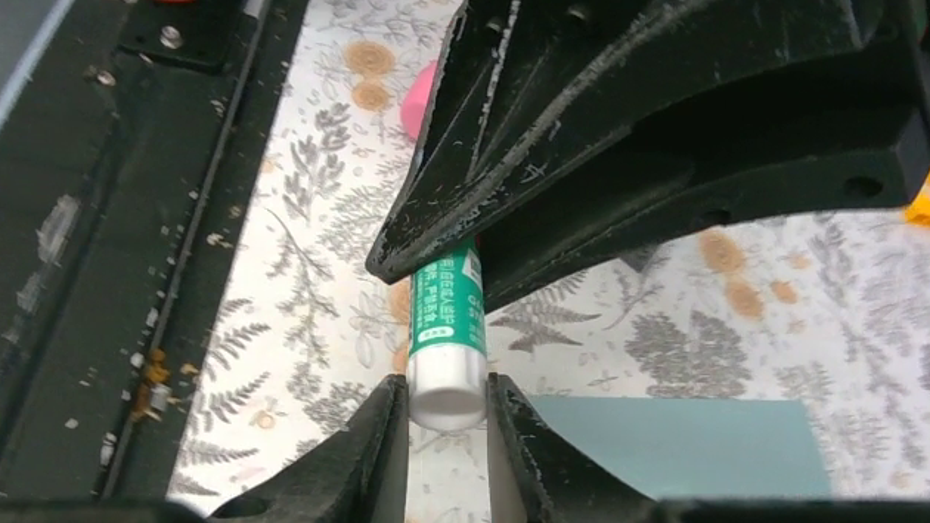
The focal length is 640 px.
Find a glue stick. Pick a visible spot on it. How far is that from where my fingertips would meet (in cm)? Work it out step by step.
Where the fingertips would meet: at (447, 390), depth ≈ 14.9 cm
Glue stick: at (446, 371), depth ≈ 14.2 cm
Forward = object depth - fingertip depth = 14.2 - 14.9 = -0.7 cm
Right of the fingertips ≈ 0.0 cm
Down from the fingertips ≈ -0.5 cm
Distance = √(forward² + right² + down²) = √((-0.7)² + 0.0² + (-0.5)²) = 0.9 cm
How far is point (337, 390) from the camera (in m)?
0.355
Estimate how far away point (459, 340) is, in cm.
14.8
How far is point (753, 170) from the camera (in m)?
0.142
